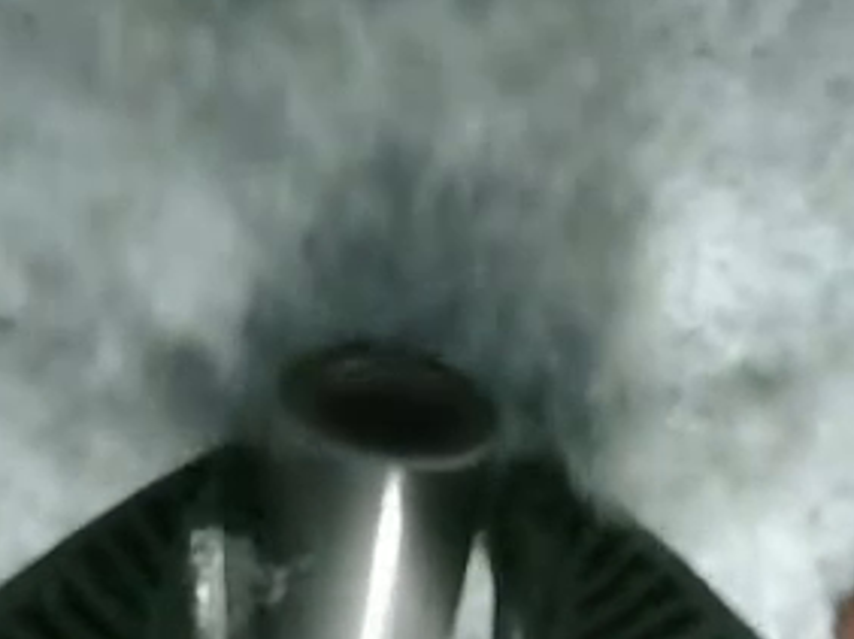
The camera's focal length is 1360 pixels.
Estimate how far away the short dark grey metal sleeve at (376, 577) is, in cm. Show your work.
Physical span ≈ 1.7 cm
Endpoints: (256, 549), (460, 597)
Apparent span = √((460 - 256)² + (597 - 549)²) = 210 px
Distance = focal length × physical span / apparent span = 1360 × 1.7 / 210 = 11.0 cm
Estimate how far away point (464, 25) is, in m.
0.10
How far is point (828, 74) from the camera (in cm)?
9.9
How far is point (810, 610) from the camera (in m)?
0.12
